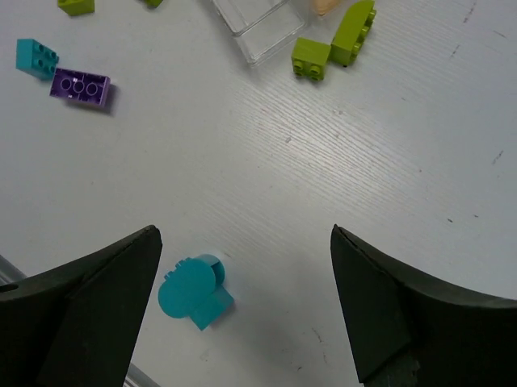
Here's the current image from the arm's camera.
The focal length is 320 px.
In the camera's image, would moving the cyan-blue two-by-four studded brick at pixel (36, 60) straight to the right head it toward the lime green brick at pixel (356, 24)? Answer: yes
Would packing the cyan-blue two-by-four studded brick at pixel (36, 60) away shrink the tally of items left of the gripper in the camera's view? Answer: yes
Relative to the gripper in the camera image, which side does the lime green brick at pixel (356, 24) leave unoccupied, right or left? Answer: left
